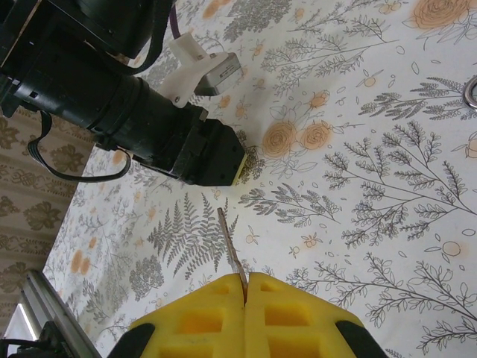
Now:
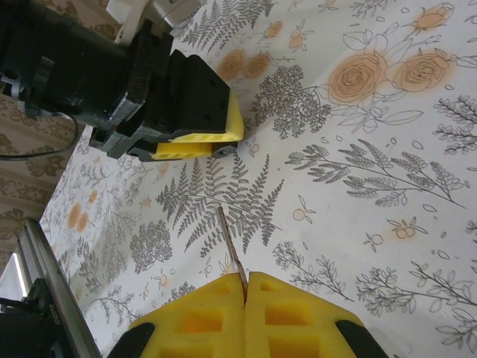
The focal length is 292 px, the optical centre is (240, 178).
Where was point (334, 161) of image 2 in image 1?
[268, 199]
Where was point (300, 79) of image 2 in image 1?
[244, 140]
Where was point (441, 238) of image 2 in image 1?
[329, 244]
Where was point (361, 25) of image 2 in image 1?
[280, 102]
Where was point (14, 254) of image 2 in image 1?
[19, 305]
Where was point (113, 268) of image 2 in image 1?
[117, 300]
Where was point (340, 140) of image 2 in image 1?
[272, 184]
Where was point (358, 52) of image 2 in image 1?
[279, 121]
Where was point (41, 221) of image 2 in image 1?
[44, 270]
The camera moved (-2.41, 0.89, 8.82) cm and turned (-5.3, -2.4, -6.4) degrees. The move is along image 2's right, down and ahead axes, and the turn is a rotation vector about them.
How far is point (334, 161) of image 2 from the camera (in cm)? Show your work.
Match in image 1: (268, 199)
Lens distortion: small
Without the rotation = (268, 199) rotated by (5.3, 2.4, 6.4) degrees = (279, 176)
Parallax in x = 279 − 334 = -55 px
Pixels from centre = 279 − 240 = 39 px
Depth = (focal length × move right − pixels from centre × move ahead) / parallax = (292 × (-2.41) − 39 × 8.82) / (-55) = (-703.72 − 343.98) / (-55) = -1047.7 / (-55) = 19.0 cm
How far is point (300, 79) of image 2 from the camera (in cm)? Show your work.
Match in image 1: (244, 140)
Lens distortion: small
Without the rotation = (244, 140) rotated by (5.3, 2.4, 6.4) degrees = (262, 113)
Parallax in x = 262 − 300 = -38 px
Pixels from centre = 262 − 240 = 22 px
Depth = (focal length × move right − pixels from centre × move ahead) / parallax = (292 × (-2.41) − 22 × 8.82) / (-38) = (-703.72 − 194.04) / (-38) = -897.76 / (-38) = 23.6 cm
